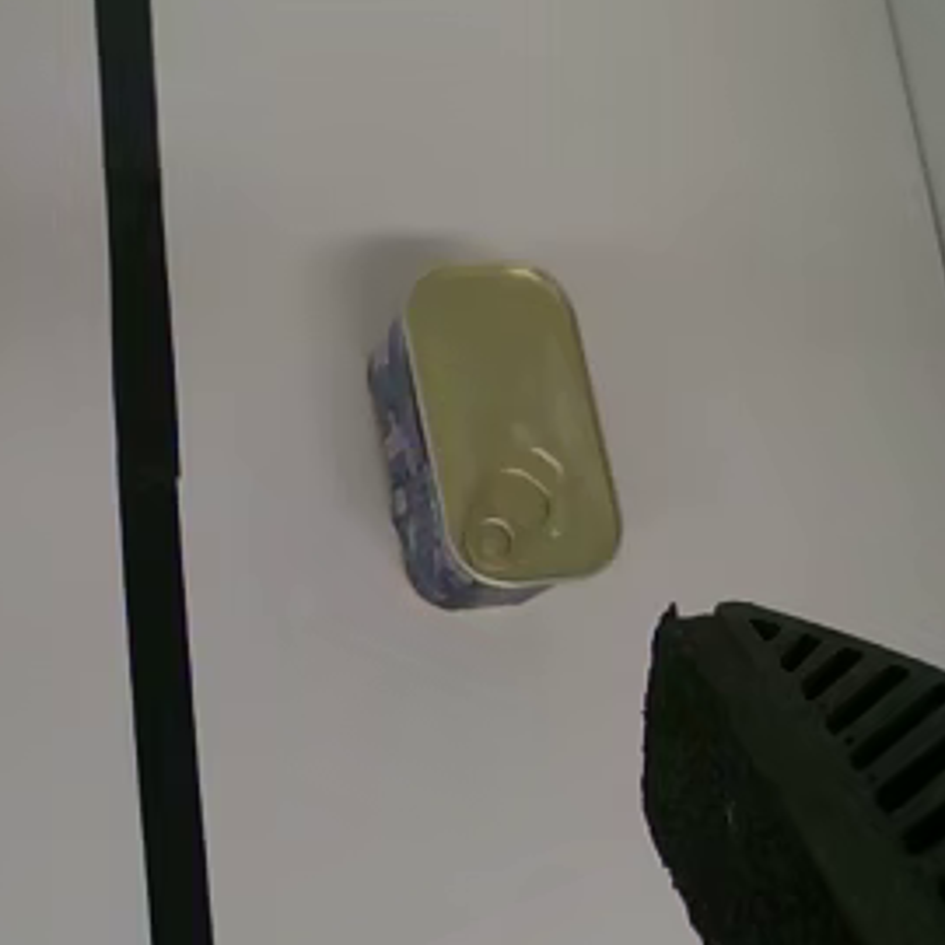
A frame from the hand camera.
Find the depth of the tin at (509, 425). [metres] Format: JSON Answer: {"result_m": 0.408}
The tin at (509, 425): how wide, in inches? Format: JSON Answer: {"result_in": 2.6}
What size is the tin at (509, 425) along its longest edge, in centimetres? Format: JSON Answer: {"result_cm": 10.5}
